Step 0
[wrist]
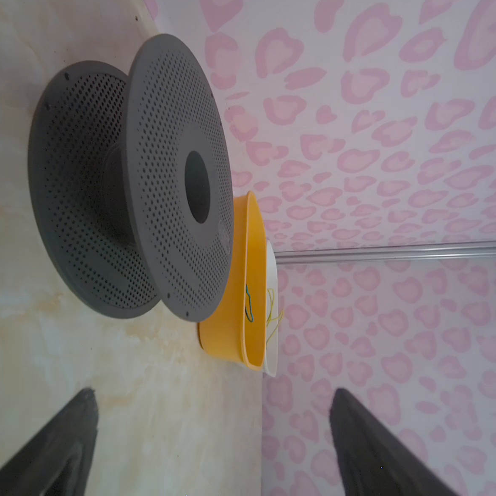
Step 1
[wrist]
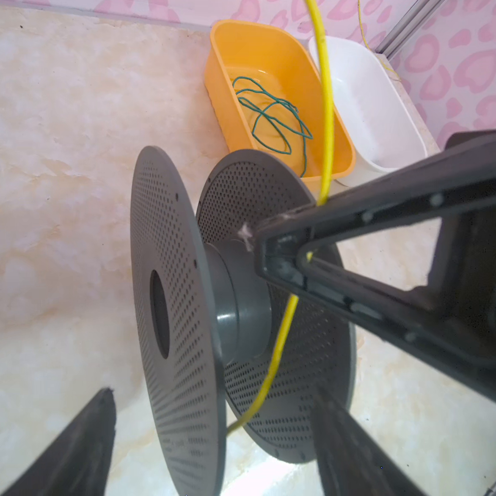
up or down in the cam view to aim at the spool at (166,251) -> Up.
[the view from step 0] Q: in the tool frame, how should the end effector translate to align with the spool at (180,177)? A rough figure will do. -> Left 0.02 m, then up 0.04 m.
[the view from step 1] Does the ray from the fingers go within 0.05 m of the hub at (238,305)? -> Yes.
